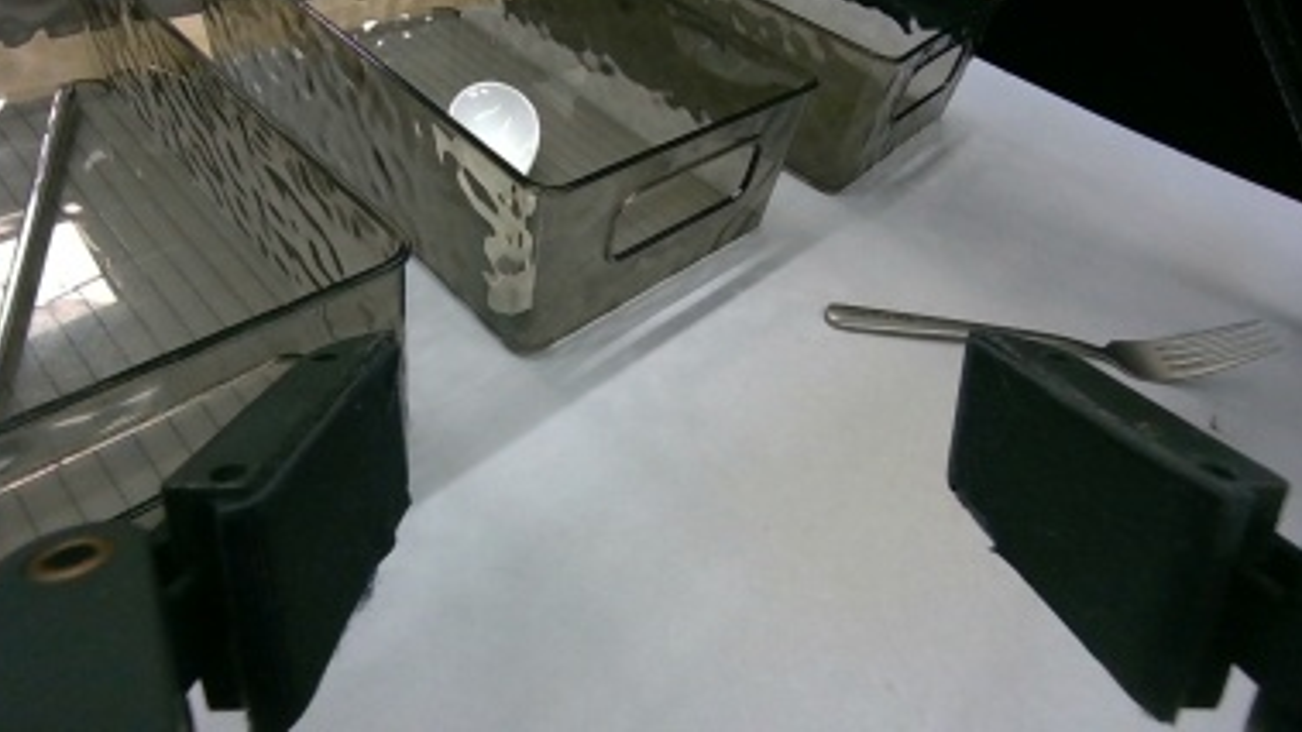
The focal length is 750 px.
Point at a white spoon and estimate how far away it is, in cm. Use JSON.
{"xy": [492, 108], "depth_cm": 35.0}
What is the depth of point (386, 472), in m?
0.089
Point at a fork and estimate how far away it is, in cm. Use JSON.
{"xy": [1176, 359], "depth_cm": 34.0}
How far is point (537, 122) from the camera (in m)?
0.351
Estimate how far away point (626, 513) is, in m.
0.238
